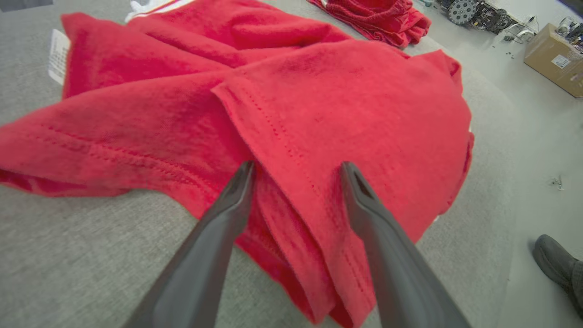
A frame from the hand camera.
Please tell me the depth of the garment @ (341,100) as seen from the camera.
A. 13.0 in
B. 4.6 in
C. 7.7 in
B
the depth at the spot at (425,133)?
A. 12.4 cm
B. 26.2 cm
A
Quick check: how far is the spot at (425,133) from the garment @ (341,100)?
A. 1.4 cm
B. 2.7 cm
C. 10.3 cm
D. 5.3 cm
D
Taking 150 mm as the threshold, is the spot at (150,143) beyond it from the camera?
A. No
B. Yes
A
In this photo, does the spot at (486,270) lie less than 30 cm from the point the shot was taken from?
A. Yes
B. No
A
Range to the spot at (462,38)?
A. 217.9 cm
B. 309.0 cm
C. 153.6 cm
C
